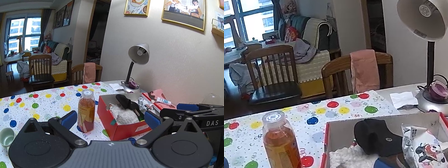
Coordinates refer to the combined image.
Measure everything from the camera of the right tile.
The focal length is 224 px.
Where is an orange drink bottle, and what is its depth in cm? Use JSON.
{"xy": [284, 154], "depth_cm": 42.6}
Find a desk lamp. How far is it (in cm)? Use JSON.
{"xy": [430, 38], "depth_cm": 50.0}
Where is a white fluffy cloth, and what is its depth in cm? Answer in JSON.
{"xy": [349, 166], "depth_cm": 39.2}
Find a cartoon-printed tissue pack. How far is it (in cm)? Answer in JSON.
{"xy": [427, 151], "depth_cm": 34.0}
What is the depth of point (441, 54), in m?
0.802
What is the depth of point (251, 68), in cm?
203.6
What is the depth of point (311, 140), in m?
0.657
